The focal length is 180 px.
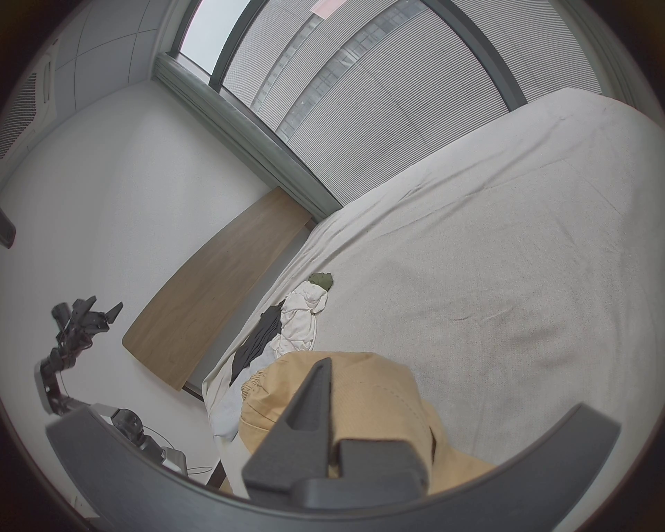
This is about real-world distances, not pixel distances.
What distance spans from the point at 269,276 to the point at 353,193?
2.853 ft

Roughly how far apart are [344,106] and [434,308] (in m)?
1.270

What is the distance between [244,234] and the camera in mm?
1100

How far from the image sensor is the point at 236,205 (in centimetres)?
119.2

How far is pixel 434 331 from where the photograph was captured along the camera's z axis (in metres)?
0.217

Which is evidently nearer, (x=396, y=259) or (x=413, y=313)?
(x=413, y=313)

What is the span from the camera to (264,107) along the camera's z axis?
3.470 feet

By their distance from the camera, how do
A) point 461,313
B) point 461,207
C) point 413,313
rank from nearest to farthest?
point 461,313 < point 413,313 < point 461,207

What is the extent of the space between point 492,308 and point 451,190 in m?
0.378

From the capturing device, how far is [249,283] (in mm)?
1025

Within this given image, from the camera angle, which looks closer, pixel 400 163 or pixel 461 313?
pixel 461 313

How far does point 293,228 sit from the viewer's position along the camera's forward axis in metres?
1.349

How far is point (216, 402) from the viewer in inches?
21.12

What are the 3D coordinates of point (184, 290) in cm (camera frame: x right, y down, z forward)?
(-79.0, 12.3, 79.1)

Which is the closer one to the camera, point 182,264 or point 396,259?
point 396,259

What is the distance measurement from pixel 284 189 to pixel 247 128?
1.825 ft

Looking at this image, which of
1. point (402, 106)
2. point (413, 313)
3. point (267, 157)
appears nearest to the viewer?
point (413, 313)

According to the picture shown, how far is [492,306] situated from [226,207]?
142.8cm

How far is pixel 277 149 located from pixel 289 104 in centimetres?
35.4

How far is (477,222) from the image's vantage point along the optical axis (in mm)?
279

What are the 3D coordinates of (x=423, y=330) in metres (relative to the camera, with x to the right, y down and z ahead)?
(0.132, 0.091, 0.232)

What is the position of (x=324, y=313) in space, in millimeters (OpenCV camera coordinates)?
(-21, 121, 465)

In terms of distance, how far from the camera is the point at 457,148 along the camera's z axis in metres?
0.589
